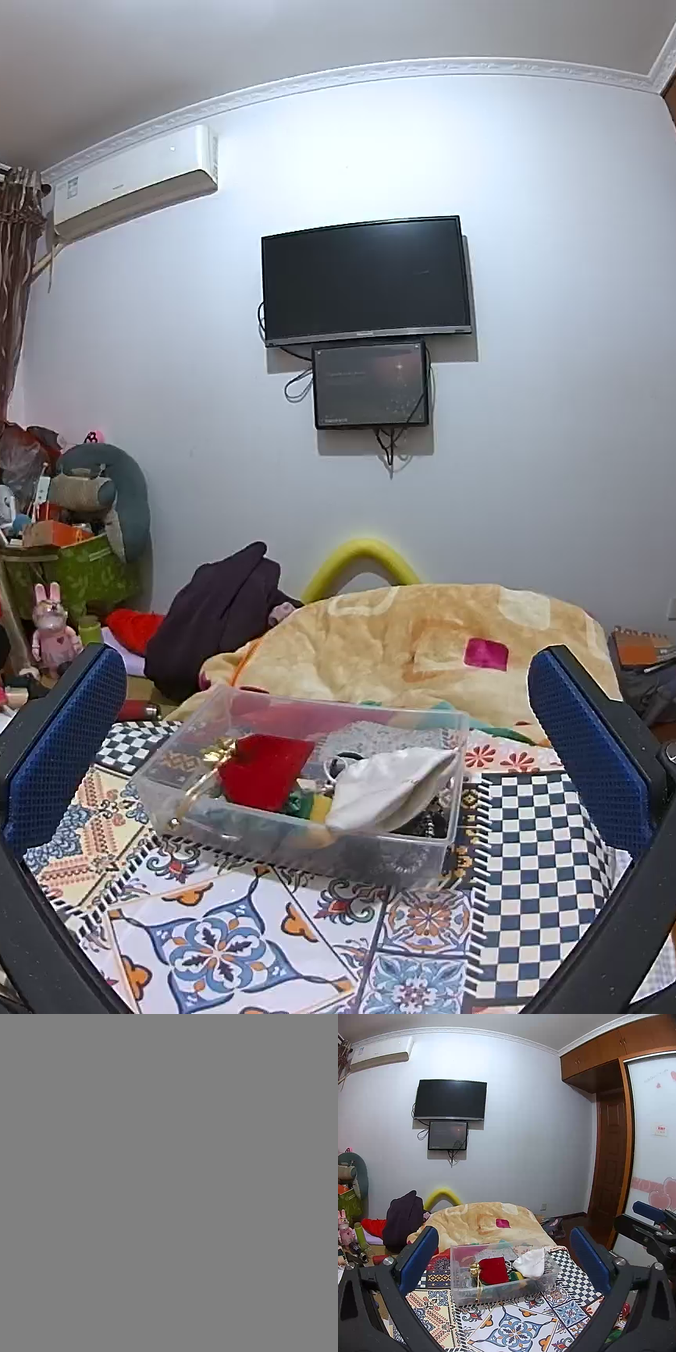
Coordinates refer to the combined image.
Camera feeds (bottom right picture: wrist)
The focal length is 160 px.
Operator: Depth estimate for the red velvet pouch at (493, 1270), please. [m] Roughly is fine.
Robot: 0.32 m
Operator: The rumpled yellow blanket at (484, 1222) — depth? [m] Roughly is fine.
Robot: 0.91 m
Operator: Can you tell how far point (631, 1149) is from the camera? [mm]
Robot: 1061 mm
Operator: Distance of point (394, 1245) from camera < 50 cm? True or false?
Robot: false
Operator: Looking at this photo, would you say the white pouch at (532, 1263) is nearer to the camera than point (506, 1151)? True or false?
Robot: true
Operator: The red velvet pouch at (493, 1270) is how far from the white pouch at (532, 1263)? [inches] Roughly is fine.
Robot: 4 in
